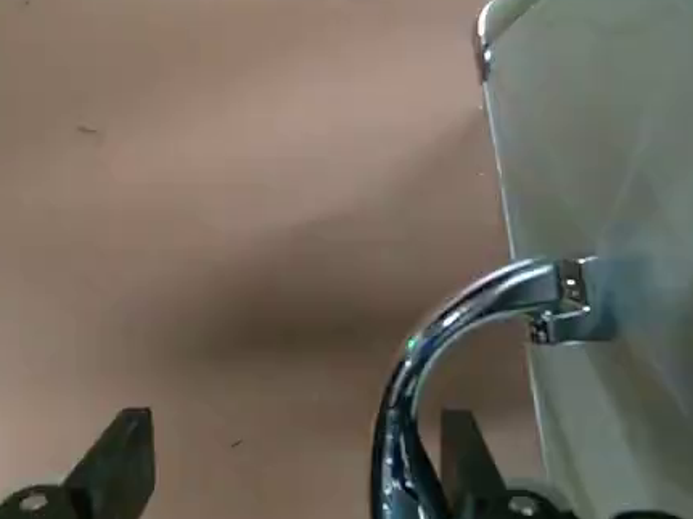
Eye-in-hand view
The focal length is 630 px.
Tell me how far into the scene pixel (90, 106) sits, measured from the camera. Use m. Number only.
0.35
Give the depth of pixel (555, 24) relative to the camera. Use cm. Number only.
16
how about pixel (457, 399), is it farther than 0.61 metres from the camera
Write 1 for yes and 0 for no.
0
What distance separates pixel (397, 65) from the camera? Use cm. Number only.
33
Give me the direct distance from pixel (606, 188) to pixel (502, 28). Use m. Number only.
0.08
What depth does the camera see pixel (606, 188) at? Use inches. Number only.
6
